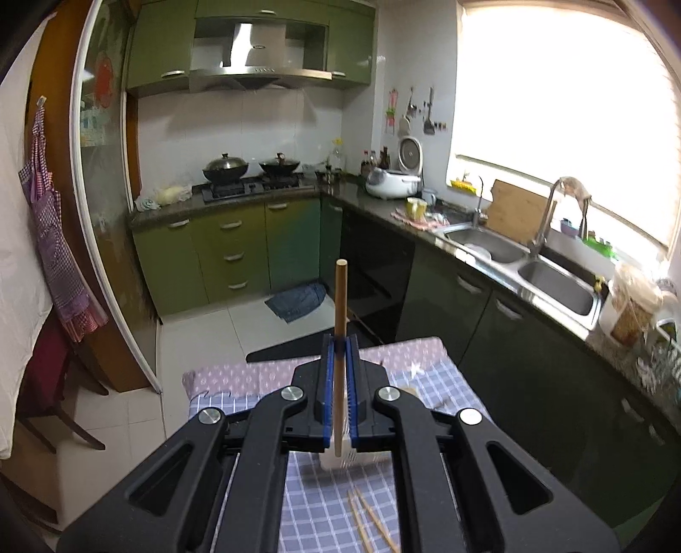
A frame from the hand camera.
### Could you estimate how far the white utensil holder at (340, 462) is from the camera? Tell me briefly.
33.0 centimetres, roughly.

### Please compare point (403, 75) and the double sink at (531, 263) and say which is nearer to the camera. Answer in a sentence.
I'd say the double sink at (531, 263).

### how about point (220, 366), is it farther than 73 centimetres from the camera
No.

### Estimate the camera's range to point (505, 358). Tell me briefly.
About 77.8 centimetres.

